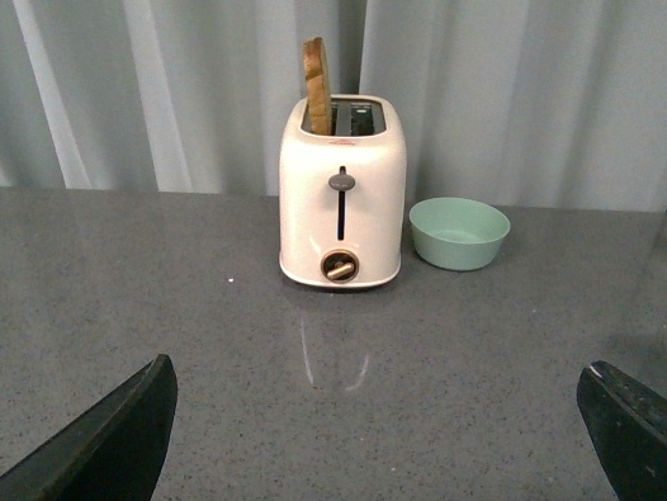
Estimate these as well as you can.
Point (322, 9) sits 0.631 meters from the camera.
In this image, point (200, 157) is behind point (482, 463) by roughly 0.388 meters.
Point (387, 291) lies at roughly 0.561 meters from the camera.
